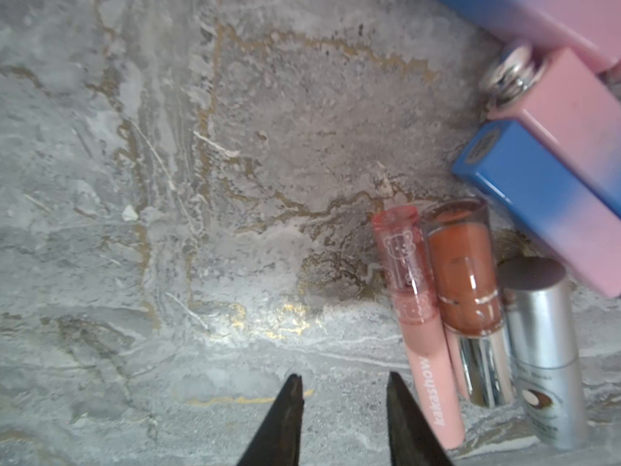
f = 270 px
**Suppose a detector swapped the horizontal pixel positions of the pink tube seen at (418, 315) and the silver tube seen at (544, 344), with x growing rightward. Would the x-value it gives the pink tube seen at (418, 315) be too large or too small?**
too large

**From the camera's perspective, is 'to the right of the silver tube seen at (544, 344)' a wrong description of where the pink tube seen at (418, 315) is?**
yes

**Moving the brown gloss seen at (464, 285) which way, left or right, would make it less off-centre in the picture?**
left

